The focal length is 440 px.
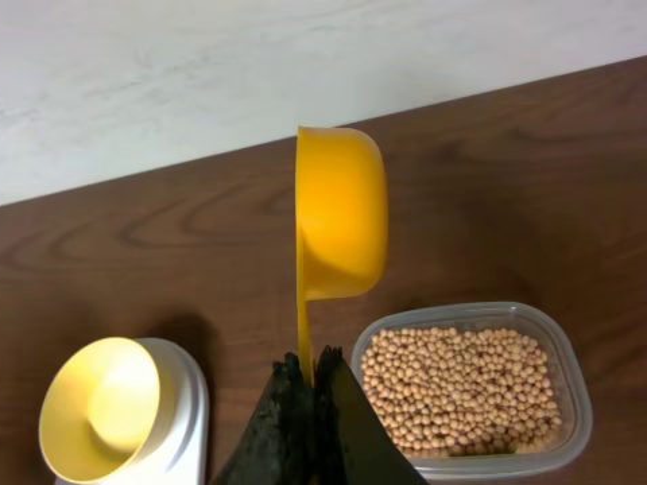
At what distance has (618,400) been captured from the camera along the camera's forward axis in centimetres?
36.0

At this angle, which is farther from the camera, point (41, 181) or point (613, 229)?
point (41, 181)

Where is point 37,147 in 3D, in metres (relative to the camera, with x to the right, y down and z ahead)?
(-0.382, -0.127, 0.559)

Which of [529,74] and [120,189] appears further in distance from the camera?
[120,189]

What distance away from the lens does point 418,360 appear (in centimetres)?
34.8

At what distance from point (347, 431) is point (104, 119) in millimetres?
568

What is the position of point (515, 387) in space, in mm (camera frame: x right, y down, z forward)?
(147, 111, 343)

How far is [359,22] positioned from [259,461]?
18.38 inches

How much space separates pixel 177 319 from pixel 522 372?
0.347m

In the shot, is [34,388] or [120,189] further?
[120,189]

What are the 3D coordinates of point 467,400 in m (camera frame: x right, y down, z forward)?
(0.108, 0.119, 0.335)

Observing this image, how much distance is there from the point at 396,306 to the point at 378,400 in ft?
0.405

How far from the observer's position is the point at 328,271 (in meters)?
0.115

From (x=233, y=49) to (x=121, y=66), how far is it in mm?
127

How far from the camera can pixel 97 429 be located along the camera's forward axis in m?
0.402

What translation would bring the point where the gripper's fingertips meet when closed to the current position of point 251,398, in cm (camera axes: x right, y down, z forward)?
(-6.5, 11.8, 32.9)

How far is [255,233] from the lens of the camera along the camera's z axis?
1.701 feet

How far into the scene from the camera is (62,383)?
1.273 feet

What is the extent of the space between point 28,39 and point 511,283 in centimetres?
54.2

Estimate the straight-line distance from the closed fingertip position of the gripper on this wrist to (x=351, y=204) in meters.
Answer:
0.050

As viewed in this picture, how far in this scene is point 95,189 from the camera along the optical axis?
0.622 m

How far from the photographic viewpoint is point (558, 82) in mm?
525

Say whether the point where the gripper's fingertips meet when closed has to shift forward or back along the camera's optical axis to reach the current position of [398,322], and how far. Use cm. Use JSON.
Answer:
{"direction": "forward", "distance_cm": 26.0}

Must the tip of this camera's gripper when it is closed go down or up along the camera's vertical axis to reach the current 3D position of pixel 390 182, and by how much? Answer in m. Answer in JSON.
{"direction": "up", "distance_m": 0.104}

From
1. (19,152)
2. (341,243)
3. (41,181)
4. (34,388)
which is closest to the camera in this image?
(341,243)

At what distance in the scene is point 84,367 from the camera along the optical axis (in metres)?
0.398

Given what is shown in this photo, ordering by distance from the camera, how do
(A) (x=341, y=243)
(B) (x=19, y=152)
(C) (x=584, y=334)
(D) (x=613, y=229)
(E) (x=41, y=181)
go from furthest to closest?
1. (E) (x=41, y=181)
2. (B) (x=19, y=152)
3. (D) (x=613, y=229)
4. (C) (x=584, y=334)
5. (A) (x=341, y=243)
